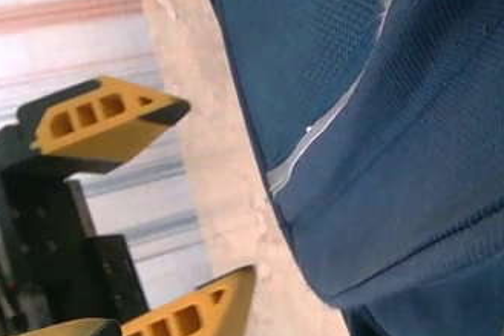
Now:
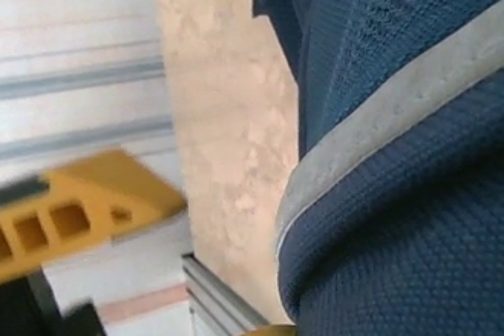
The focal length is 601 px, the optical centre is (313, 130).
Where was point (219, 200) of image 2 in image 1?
hidden
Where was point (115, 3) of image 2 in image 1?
hidden
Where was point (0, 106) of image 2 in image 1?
hidden
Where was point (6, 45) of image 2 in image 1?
hidden
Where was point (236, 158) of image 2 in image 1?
[250, 230]
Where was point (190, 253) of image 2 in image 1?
out of view
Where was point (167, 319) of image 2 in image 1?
out of view
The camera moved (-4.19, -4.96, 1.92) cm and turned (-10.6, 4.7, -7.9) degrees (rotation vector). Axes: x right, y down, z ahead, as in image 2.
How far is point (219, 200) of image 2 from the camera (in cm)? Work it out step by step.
In image 1: hidden, so can't triangulate
Depth ~ 61.7 cm
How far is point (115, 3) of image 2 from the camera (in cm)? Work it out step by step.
In image 1: hidden, so can't triangulate
Depth ~ 69.4 cm
